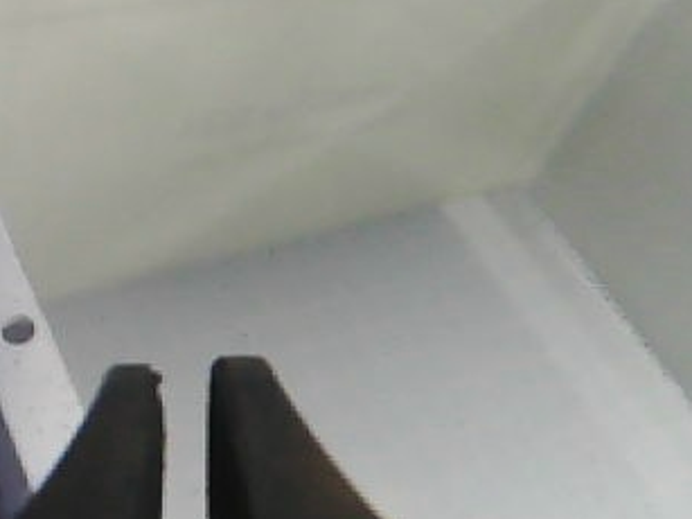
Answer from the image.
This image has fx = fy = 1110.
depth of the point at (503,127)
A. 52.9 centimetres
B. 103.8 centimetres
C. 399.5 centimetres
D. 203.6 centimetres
A
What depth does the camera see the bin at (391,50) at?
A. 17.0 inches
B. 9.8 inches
A
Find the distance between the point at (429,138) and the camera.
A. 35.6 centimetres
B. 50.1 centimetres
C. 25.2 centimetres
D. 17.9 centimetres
B
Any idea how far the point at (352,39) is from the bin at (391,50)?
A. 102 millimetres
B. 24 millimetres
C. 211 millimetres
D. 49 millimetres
B
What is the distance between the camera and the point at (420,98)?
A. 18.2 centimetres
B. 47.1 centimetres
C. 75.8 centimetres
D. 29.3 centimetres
B
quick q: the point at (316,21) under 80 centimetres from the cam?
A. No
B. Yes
B
